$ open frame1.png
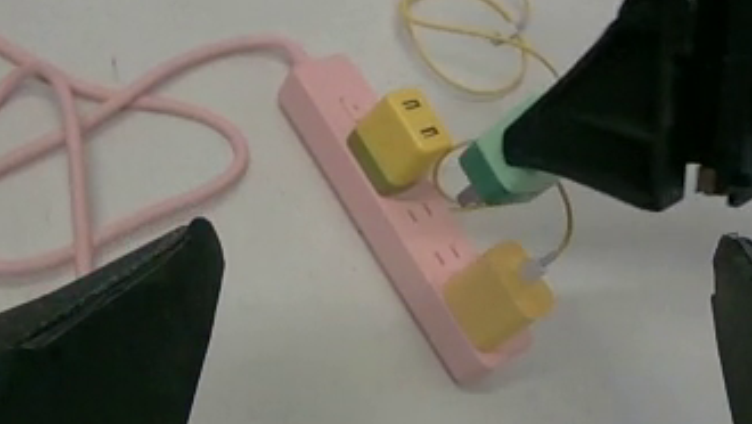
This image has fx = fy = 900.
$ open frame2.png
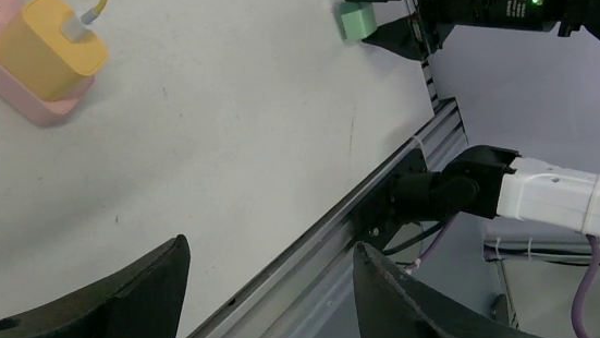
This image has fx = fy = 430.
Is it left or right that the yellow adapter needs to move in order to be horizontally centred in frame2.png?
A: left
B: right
B
